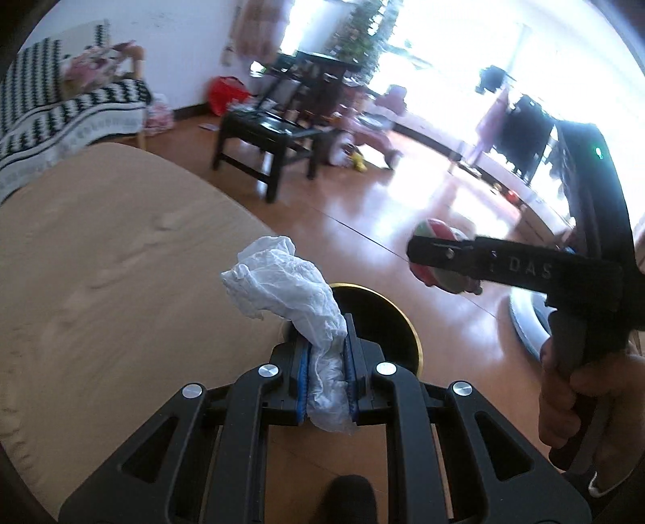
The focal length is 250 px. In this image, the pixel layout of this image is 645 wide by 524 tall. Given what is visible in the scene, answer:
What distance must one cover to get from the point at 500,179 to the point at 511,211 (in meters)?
0.557

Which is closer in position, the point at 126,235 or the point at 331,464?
the point at 126,235

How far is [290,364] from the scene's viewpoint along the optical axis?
83 mm

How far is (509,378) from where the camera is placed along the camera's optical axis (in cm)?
68.4

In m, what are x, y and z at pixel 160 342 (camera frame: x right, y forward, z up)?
(-0.107, 0.130, -0.053)

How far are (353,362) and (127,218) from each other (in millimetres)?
247

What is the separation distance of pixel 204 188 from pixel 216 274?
0.126 metres

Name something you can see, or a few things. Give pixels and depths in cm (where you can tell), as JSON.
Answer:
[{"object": "toy", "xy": [444, 279], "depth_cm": 14.8}, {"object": "round wooden table", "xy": [101, 250]}, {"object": "crumpled white tissue", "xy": [282, 282], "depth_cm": 10.5}]

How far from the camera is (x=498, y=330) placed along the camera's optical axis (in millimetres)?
847

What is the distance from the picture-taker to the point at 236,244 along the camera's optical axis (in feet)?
0.673

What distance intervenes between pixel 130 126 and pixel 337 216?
0.970 m

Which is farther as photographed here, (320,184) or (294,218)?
(320,184)

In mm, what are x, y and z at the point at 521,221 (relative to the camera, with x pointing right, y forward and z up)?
(1787, 1680, 363)

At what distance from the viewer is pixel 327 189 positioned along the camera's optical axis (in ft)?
3.922

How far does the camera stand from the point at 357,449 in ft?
1.499

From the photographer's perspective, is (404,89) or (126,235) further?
(404,89)

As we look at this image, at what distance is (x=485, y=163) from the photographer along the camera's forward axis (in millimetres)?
2405

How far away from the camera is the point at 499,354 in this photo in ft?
2.490
